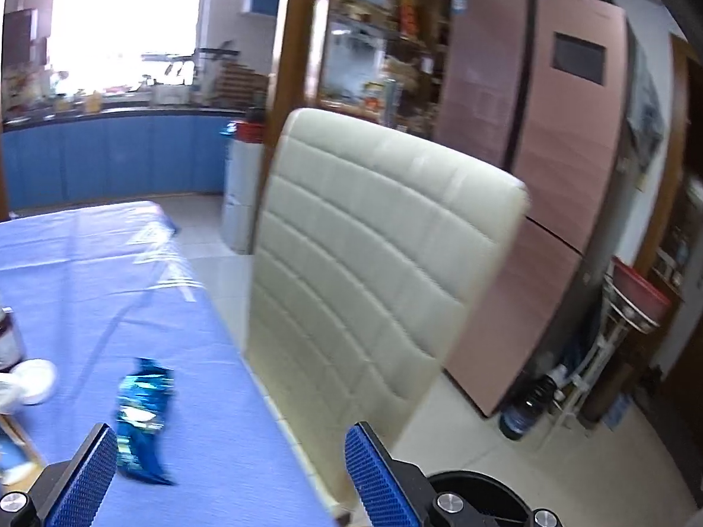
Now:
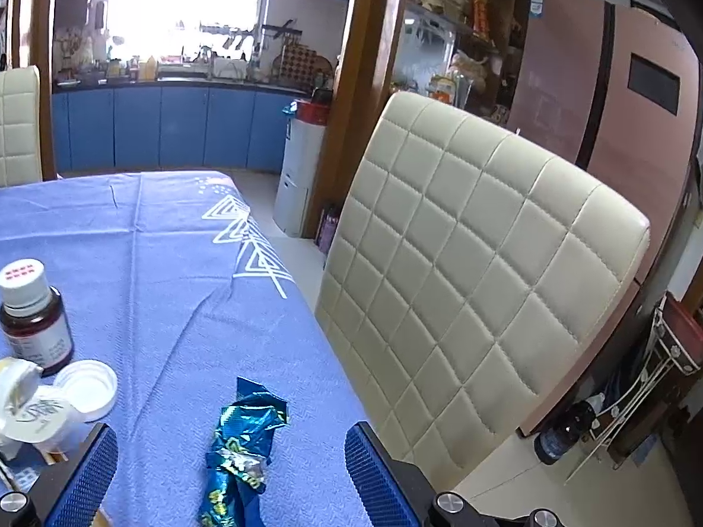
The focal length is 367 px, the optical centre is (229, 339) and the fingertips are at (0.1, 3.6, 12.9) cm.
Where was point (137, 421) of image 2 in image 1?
[73, 400]
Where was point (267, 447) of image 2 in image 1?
[162, 405]
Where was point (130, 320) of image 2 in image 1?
[66, 329]
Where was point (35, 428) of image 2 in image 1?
out of view
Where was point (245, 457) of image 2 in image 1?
[141, 411]
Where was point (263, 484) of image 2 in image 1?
[158, 431]
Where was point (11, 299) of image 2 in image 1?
out of view
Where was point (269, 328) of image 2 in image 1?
[176, 325]
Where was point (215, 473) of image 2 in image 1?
[119, 425]
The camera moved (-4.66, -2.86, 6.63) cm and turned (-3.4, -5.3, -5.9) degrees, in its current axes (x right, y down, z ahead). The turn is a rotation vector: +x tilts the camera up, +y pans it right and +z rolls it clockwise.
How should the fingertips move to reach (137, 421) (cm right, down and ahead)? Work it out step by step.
In image 1: (73, 400)
Lens distortion: small
Corrected for the turn = (73, 400) rotated by (3.4, 5.3, 5.9) degrees = (108, 362)
Parallax in y = 362 − 421 = -59 px
Pixels from centre = 362 − 339 = 23 px
Depth = (focal length × move down − pixels from centre × move ahead) ÷ parallax = (367 × (-2.86) − 23 × 6.63) ÷ (-59) = (-1049.62 − 152.49) ÷ (-59) = -1202.11 ÷ (-59) = 20.4 cm
Right of the camera ≈ -5.3 cm
Down from the camera ≈ 4.8 cm
Offset = (right, down, depth) − fingertips = (-5.3, 4.8, 20.4) − (0.1, 3.6, 12.9) = (-5.4, 1.2, 7.5) cm
Between the fingers? no
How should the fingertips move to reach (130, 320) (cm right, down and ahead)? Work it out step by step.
In image 1: (66, 329)
Lens distortion: small
Corrected for the turn = (66, 329) rotated by (3.4, 5.3, 5.9) degrees = (107, 293)
Parallax in y = 293 − 320 = -27 px
Pixels from centre = 293 − 339 = -46 px
Depth = (focal length × move down − pixels from centre × move ahead) ÷ parallax = (367 × (-2.86) − (-46) × 6.63) ÷ (-27) = (-1049.62 − (-304.98)) ÷ (-27) = -744.64 ÷ (-27) = 27.6 cm
Right of the camera ≈ -7.7 cm
Down from the camera ≈ -1.4 cm
Offset = (right, down, depth) − fingertips = (-7.7, -1.4, 27.6) − (0.1, 3.6, 12.9) = (-7.8, -5.0, 14.7) cm
Between the fingers? no
